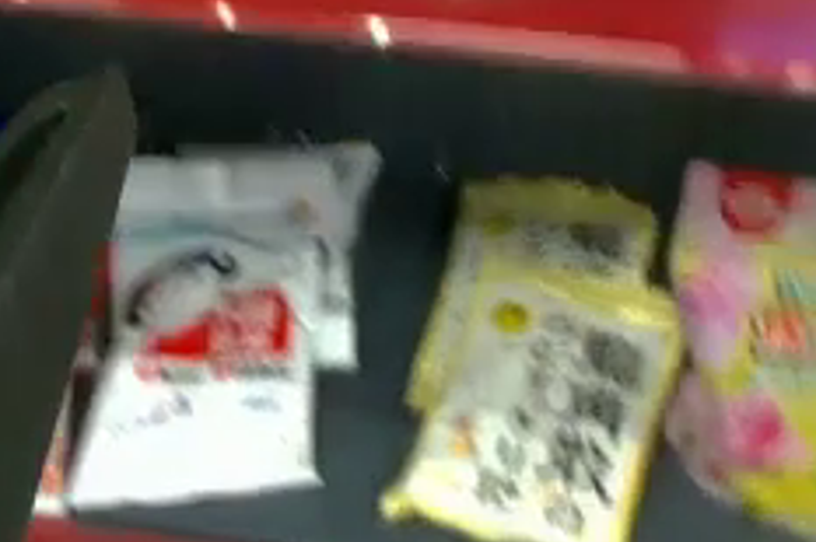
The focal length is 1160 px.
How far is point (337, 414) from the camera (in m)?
0.68
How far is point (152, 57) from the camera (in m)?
0.79
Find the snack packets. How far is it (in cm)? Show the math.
Pixel: (555, 372)
Endpoints: (451, 381), (651, 446)
Size in the image = √((651 - 451)² + (446 - 381)²) = 210 px
True size ≈ 12.0 cm
Distance from the camera = focal length · true size / size in the image = 1160 · 12.0 / 210 = 66.3 cm
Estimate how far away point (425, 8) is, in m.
0.33
